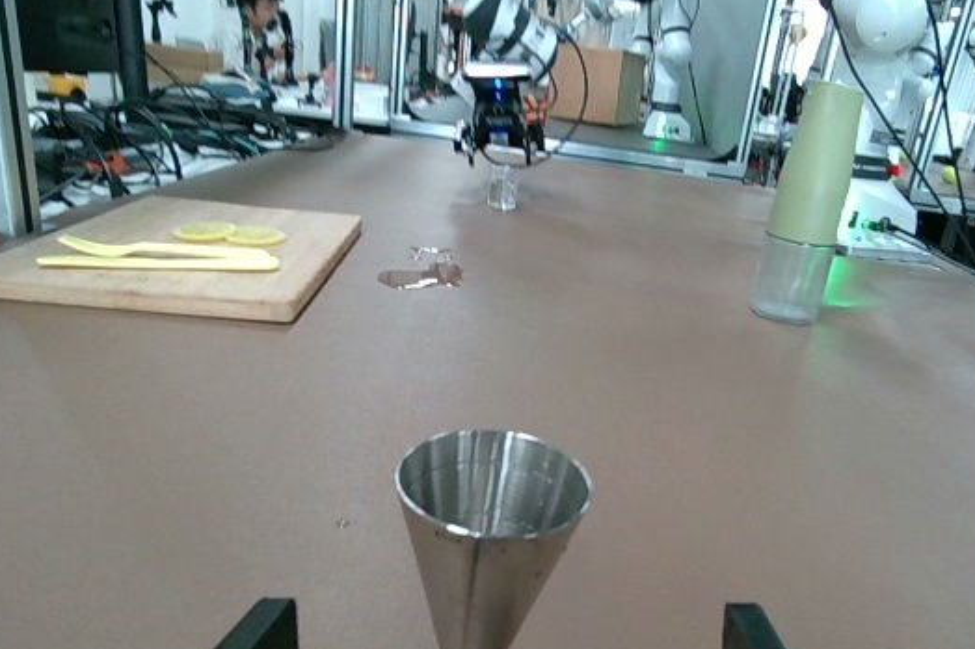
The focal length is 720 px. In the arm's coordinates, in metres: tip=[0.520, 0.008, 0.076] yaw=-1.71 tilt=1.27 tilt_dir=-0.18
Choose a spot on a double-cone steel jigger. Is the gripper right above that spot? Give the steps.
Double-cone steel jigger: pixel (490, 586)
Spot straight below the gripper: (513, 615)
Offset right in the picture ≈ -0.006 m
Offset up in the picture ≈ -0.001 m
Picture right, in the arm's axes = (cos(yaw), sin(yaw)) = (cos(-1.71), sin(-1.71)) = (-0.139, -0.990)
Picture up, in the arm's axes = (-sin(yaw), cos(yaw)) = (0.990, -0.139)
Move = offset right × picture right + offset up × picture up = -0.006 × (-0.139, -0.990) + (-0.001) × (0.990, -0.139) = (0.000, 0.006) m
Goal = tip + move = (0.520, 0.008) + (0.000, 0.006) = (0.520, 0.014) m
Length of the move = √(0.000² + 0.006²) = 0.006 m
Lined up (within 0.02 m)? 0.006 < 0.02, so yes
